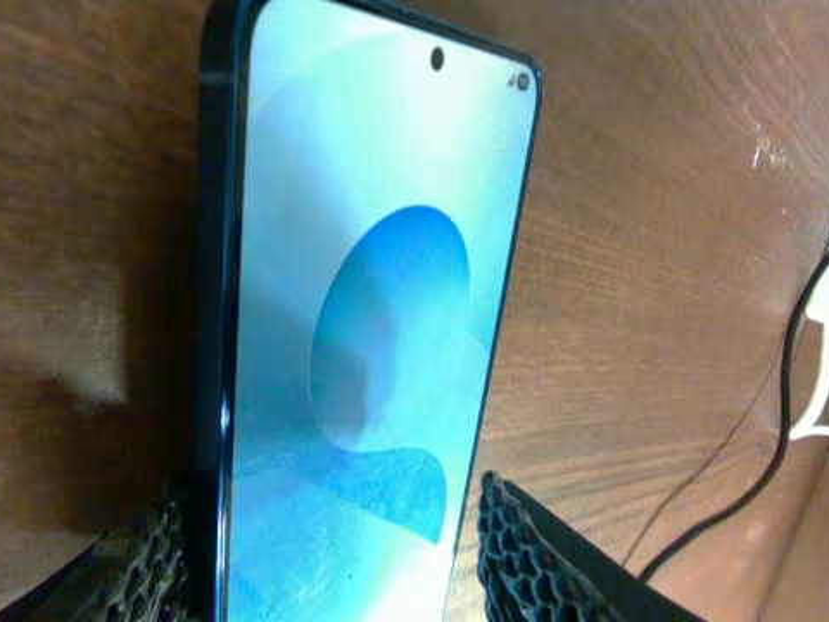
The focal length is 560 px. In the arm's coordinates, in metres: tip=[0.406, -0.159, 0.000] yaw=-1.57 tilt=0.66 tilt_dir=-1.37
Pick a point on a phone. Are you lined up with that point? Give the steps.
Phone: pixel (368, 109)
Spot straight below the gripper: (330, 505)
Error right in the picture ≈ 0.006 m
Error up in the picture ≈ 0.064 m
Picture right, in the arm's axes = (cos(yaw), sin(yaw)) = (cos(-1.57), sin(-1.57)) = (0.001, -1.000)
Picture up, in the arm's axes = (-sin(yaw), cos(yaw)) = (1.000, 0.001)
Move = error right × picture right + error up × picture up = 0.006 × (0.001, -1.000) + 0.064 × (1.000, 0.001) = (0.064, -0.006) m
Goal = tip + move = (0.406, -0.159) + (0.064, -0.006) = (0.470, -0.165) m
Length of the move = √(0.064² + (-0.006)²) = 0.064 m
Lined up (within 0.02 m)? 0.064 ≥ 0.02, so no
